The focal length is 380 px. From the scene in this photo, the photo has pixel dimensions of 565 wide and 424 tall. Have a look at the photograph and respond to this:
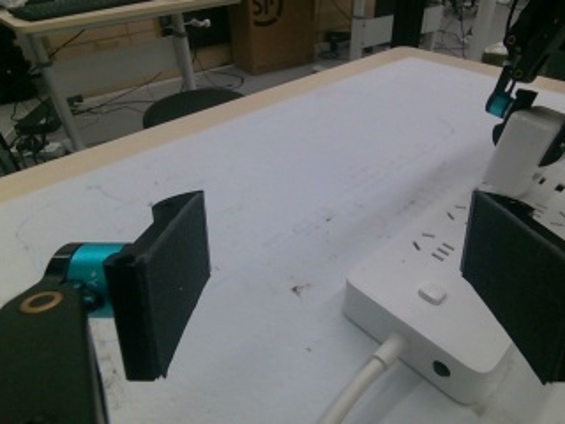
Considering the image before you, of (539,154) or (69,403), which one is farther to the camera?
(539,154)

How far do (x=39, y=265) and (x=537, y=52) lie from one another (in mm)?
363

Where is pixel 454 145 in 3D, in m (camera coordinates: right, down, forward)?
(0.181, -0.070, 0.392)

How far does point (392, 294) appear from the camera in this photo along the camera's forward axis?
0.20 m

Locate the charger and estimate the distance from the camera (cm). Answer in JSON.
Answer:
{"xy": [519, 152], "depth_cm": 23.9}

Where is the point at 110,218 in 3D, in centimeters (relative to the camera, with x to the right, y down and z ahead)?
(-13.9, 0.5, 31.8)

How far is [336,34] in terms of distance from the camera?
2922 millimetres

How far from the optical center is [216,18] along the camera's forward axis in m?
2.52

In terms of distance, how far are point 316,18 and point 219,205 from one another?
282.2 centimetres

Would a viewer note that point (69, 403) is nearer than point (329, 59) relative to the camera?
Yes

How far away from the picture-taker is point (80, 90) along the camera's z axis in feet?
5.33

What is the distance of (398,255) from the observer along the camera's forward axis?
228mm

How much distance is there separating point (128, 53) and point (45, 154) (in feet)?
1.85

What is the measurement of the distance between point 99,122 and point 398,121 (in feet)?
6.40

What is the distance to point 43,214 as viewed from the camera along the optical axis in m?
0.33

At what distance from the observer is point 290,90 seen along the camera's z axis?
56.9cm

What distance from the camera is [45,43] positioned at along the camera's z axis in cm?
147.0

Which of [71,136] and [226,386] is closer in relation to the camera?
[226,386]

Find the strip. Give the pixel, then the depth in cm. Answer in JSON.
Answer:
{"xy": [422, 313], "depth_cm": 19.4}
